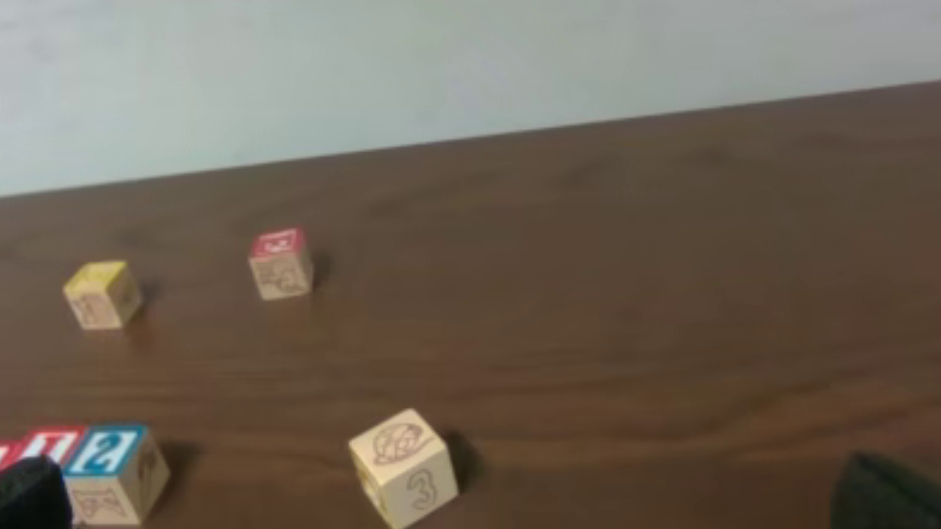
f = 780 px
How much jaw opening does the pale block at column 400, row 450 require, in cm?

Around 3.5 cm

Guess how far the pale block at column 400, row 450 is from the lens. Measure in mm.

Around 303 mm

